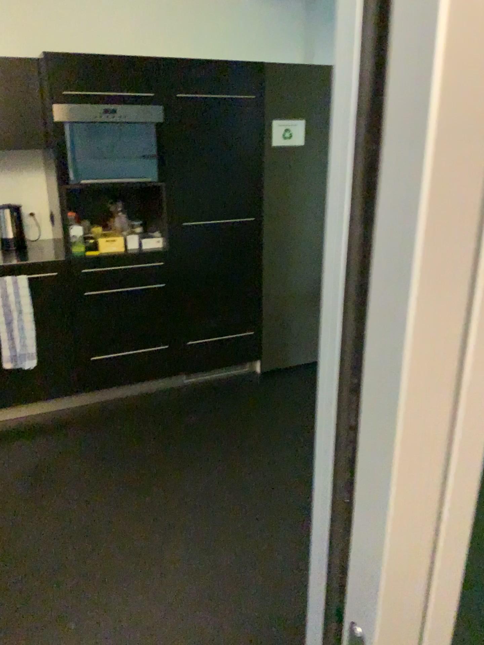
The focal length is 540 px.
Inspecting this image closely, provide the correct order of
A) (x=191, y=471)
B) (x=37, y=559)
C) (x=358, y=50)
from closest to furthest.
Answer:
(x=358, y=50)
(x=37, y=559)
(x=191, y=471)

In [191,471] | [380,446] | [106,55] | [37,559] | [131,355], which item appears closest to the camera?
[380,446]

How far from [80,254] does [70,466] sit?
1104mm

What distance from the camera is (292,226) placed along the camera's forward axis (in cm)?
335

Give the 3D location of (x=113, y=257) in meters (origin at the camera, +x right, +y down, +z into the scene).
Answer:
(-0.70, -0.32, 2.95)

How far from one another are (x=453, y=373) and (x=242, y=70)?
289cm

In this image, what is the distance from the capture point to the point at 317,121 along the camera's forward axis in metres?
3.24

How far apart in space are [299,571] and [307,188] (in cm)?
220

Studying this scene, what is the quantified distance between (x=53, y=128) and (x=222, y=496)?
6.48 ft

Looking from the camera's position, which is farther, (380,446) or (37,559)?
(37,559)

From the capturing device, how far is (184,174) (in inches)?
117

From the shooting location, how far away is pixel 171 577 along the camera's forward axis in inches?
76.5

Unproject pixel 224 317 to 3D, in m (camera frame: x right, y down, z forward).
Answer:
(-0.10, 0.01, 3.34)

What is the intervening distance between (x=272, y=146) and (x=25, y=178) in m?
1.48

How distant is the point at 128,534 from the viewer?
2.15m

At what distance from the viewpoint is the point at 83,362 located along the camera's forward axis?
306 centimetres

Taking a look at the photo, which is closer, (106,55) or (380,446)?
(380,446)

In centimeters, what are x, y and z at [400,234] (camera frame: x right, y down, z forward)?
(10, -5, 35)

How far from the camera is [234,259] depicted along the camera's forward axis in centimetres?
325

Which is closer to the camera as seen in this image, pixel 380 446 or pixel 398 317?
pixel 398 317

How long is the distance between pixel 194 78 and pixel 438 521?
2.82m

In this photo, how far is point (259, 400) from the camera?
10.7ft

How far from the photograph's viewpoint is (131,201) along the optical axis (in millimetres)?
3391
